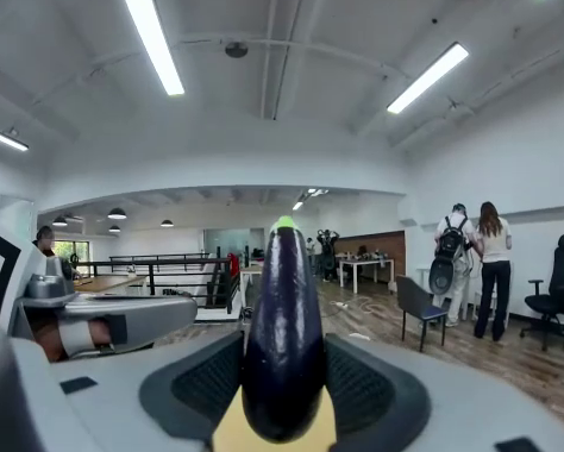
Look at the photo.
How far away does the spot at x=276, y=124 sit from the point where this was shot? I need it in cm.
Close to 314 cm.
The spot at x=338, y=287 — depth? I need it in cm.
Depth: 458 cm.
Camera distance of the spot at x=258, y=79? I need it in cm.
I'd estimate 234 cm.
From this vantage point, how far off is the spot at x=427, y=215? I need it in cm.
I'd say 302 cm.
So how far away from us is the spot at x=345, y=120 in this picture? I need it in cm.
320 cm or so.
Please tell me the depth of the spot at x=292, y=110 as seen from the camera. I need it in cm.
That's 300 cm.
what depth is the spot at x=326, y=171 at
I need it in cm.
It's roughly 318 cm from the lens.
